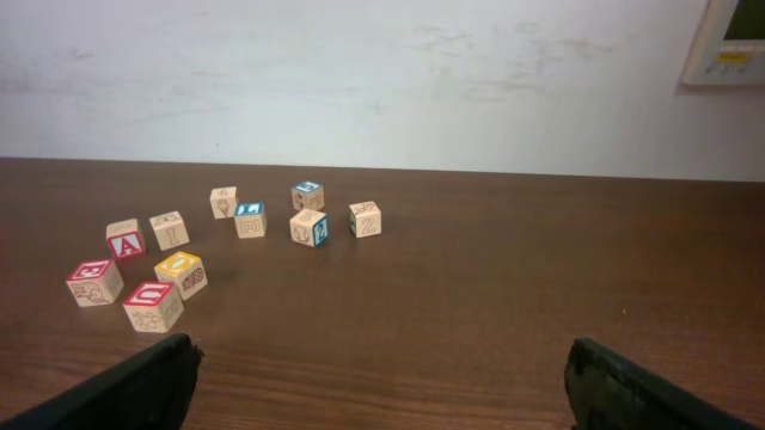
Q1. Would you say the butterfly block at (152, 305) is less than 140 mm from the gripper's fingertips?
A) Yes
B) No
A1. B)

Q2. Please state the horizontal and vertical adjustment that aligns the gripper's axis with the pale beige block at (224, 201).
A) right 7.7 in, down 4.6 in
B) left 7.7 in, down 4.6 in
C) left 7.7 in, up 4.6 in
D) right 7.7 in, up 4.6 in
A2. B)

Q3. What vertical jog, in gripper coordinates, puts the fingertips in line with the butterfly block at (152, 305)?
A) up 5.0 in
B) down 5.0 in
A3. B)

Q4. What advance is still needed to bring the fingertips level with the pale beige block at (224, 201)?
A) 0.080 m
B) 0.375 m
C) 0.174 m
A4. B)

